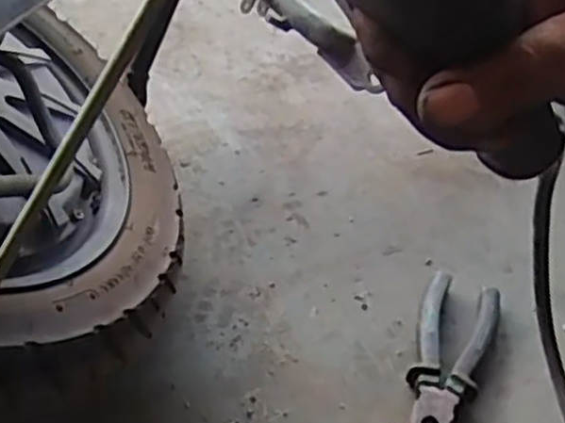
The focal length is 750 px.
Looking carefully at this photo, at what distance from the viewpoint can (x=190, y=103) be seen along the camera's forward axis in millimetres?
807

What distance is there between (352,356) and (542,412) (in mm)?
139

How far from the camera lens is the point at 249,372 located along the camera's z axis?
0.574m

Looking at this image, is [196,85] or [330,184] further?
[196,85]

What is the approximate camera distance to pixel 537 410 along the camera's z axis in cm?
58.4

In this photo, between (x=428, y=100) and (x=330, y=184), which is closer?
(x=428, y=100)

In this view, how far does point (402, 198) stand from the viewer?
0.732m

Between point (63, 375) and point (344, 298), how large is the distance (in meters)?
0.283

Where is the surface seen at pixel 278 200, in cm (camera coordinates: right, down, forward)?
(-0.6, -1.0, 71.0)

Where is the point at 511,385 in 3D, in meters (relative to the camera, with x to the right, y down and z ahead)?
(0.167, 0.130, 0.595)

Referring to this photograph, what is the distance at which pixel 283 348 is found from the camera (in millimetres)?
593

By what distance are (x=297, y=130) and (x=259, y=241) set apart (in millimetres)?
160

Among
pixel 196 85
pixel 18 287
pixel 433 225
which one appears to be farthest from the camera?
pixel 196 85

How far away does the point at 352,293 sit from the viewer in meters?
0.642

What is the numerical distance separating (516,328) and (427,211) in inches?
5.33

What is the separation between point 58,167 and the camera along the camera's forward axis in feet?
0.538

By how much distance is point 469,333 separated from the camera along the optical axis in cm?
61.8

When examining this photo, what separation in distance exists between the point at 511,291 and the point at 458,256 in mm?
51

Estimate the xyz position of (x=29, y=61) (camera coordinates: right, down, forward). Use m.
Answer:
(-0.199, -0.118, 0.570)

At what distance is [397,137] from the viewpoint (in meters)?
0.787

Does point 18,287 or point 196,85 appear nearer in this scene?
point 18,287

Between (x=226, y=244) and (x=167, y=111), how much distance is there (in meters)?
0.201

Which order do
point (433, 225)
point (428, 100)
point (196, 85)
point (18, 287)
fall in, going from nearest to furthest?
point (428, 100)
point (18, 287)
point (433, 225)
point (196, 85)
